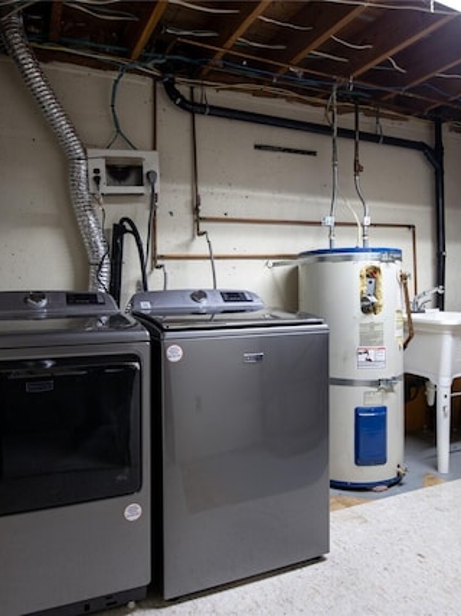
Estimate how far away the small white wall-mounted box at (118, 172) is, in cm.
239.8
